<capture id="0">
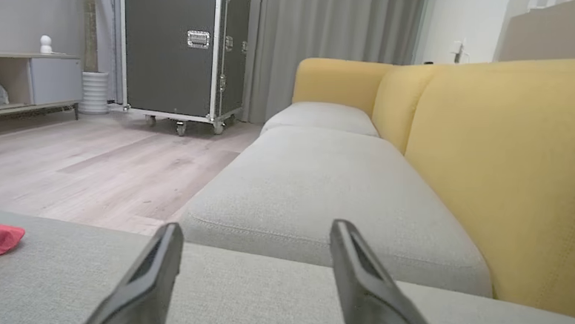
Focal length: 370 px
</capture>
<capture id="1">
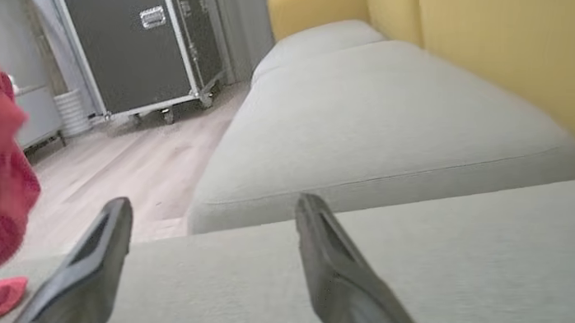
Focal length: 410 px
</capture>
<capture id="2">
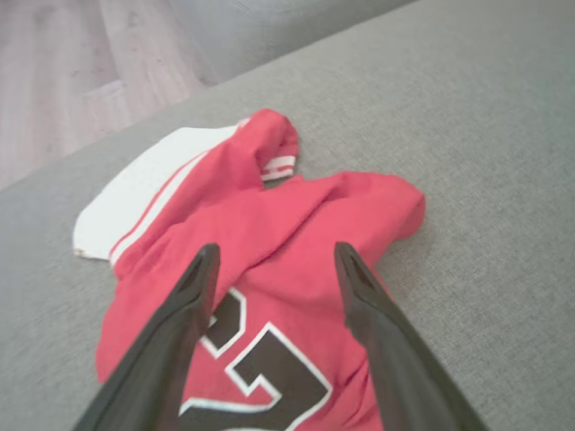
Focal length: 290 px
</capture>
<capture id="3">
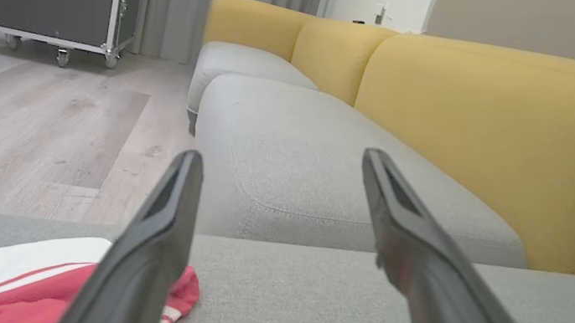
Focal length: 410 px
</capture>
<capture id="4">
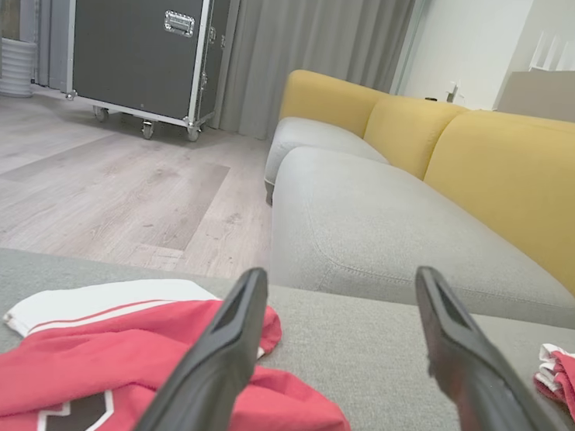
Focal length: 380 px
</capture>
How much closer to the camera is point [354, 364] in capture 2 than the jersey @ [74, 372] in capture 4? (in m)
0.05 m

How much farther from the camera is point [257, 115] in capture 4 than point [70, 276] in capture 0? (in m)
3.23 m

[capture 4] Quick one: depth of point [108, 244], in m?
about 1.18 m

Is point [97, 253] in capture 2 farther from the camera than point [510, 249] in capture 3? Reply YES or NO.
NO

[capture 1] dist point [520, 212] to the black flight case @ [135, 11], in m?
about 2.56 m

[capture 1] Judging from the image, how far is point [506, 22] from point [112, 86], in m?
about 2.40 m

